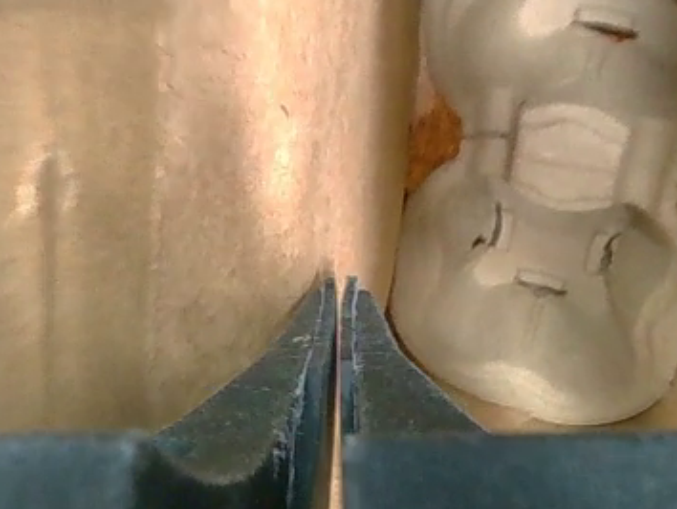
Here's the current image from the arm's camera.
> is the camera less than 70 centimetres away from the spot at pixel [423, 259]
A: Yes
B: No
A
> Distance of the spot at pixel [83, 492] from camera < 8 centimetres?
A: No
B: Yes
B
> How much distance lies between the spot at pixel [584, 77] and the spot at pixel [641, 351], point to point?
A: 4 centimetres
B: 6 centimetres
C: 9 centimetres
C
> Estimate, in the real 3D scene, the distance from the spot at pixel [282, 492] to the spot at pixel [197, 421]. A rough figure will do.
2 centimetres
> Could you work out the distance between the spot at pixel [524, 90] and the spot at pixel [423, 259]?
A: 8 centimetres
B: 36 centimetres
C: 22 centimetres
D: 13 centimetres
A
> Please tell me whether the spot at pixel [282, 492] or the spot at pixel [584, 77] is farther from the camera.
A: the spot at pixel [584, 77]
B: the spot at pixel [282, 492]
A
